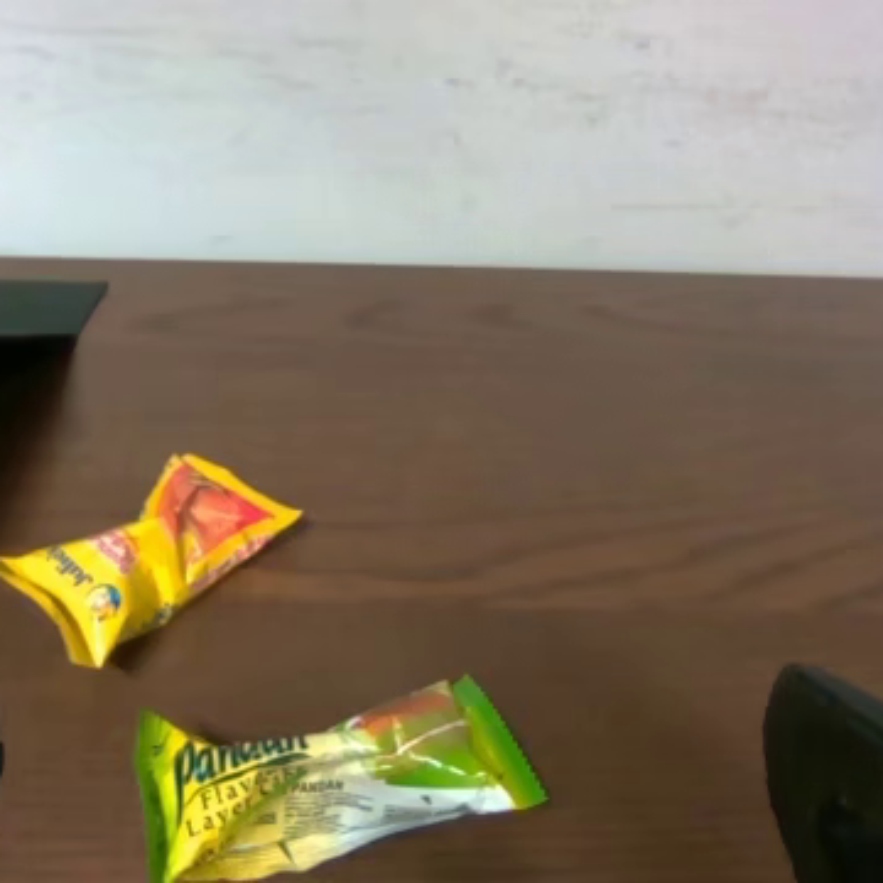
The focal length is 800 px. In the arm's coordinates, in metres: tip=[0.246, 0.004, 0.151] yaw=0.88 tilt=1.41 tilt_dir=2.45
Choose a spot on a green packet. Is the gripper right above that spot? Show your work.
Green packet: at (268, 805)
Spot straight below the gripper: below the picture
Error right in the picture ≈ -0.029 m
Error up in the picture ≈ 0.072 m
Picture right, in the arm's axes = (cos(yaw), sin(yaw)) = (cos(0.88), sin(0.88)) = (0.637, 0.771)
Picture up, in the arm's axes = (-sin(yaw), cos(yaw)) = (-0.771, 0.637)
Move = error right × picture right + error up × picture up = -0.029 × (0.637, 0.771) + 0.072 × (-0.771, 0.637) = (-0.074, 0.024) m
Goal = tip + move = (0.246, 0.004) + (-0.074, 0.024) = (0.172, 0.028) m
Length of the move = √((-0.074)² + 0.024²) = 0.078 m
Lined up (within 0.02 m)? 0.078 ≥ 0.02, so no
